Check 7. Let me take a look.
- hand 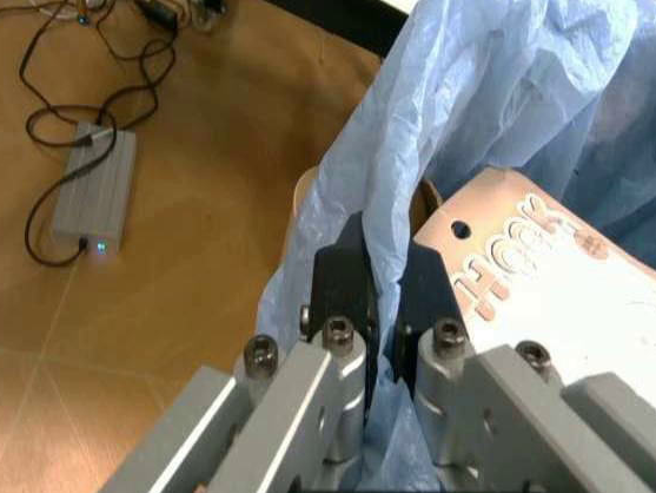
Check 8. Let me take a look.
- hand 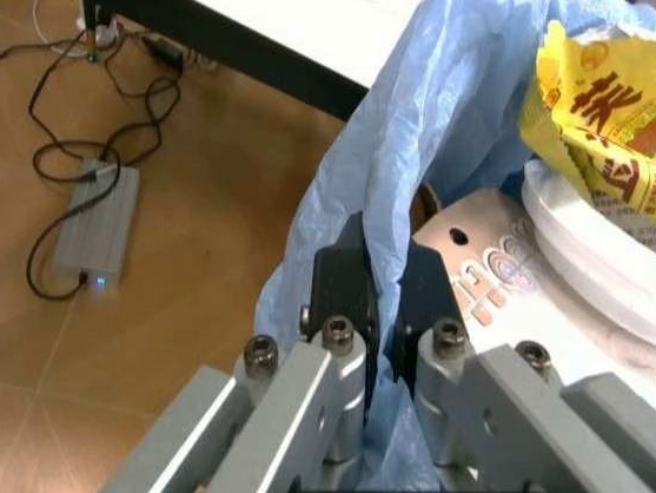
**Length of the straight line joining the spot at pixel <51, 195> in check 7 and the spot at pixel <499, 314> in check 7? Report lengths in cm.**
107.0

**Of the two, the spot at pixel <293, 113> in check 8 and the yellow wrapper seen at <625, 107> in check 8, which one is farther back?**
spot at pixel <293, 113> in check 8

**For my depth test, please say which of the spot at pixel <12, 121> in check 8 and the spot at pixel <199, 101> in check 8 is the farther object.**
spot at pixel <199, 101> in check 8

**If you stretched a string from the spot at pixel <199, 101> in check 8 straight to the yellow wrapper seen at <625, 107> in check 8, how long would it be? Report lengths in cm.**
133.3

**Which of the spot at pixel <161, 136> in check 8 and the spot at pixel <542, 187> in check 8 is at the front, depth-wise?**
spot at pixel <542, 187> in check 8

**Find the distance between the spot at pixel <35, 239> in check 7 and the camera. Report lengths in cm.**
86.7

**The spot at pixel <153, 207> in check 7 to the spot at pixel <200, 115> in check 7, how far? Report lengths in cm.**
29.3

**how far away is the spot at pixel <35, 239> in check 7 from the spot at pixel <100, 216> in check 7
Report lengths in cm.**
13.5

